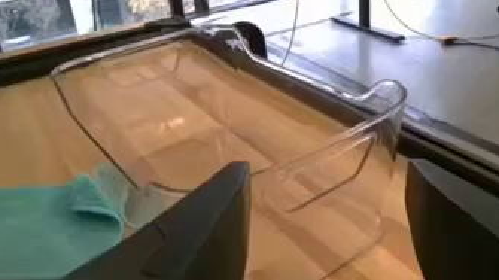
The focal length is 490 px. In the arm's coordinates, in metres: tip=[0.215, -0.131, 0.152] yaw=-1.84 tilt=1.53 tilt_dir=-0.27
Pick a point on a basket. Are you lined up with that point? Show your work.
Basket: at (236, 112)
Going straight down, the gripper lands: below the image
Gap right in the image ≈ -0.072 m
Gap up in the image ≈ 0.381 m
Image right, in the arm's axes = (cos(yaw), sin(yaw)) = (cos(-1.84), sin(-1.84)) = (-0.266, -0.964)
Image up, in the arm's axes = (-sin(yaw), cos(yaw)) = (0.964, -0.266)
Move = gap right × image right + gap up × image up = -0.072 × (-0.266, -0.964) + 0.381 × (0.964, -0.266) = (0.386, -0.032) m
Goal = tip + move = (0.215, -0.131) + (0.386, -0.032) = (0.601, -0.163) m
Distance to move = √(0.386² + (-0.032)²) = 0.387 m
Lined up (within 0.02 m)? 0.387 ≥ 0.02, so no
